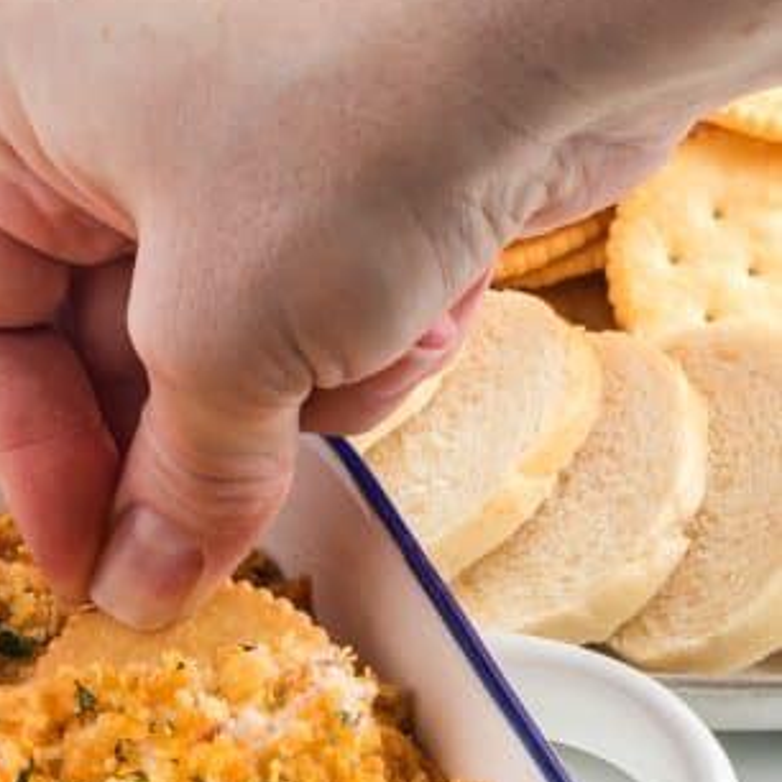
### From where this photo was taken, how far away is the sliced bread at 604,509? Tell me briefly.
The depth is 67.8 cm.

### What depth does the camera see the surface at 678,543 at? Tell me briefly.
The surface at 678,543 sits about 67.3 cm away.

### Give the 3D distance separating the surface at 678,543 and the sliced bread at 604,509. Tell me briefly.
roughly 1.5 cm

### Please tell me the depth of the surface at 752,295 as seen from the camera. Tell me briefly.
76.9 cm from the camera.

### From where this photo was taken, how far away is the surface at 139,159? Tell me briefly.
Around 51.2 cm.

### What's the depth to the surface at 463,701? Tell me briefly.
54.8 cm, roughly.

